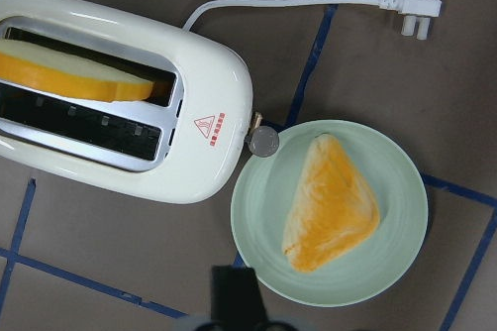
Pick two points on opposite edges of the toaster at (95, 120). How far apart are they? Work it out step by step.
Physical size: about 12.9 cm
Edges: (79, 181), (126, 12)
Size in the image = sqrt((126 - 79)^2 + (181 - 12)^2) = 175 px
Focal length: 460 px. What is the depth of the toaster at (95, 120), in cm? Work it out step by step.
Depth = focal length * physical size / size in the image = 460 * 12.9 / 175 = 33.9 cm
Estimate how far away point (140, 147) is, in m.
0.370
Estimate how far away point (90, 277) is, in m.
0.524
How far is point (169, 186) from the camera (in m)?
0.342
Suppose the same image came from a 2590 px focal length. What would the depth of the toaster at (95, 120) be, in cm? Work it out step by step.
Depth = focal length * physical size / size in the image = 2590 * 12.9 / 175 = 190.9 cm
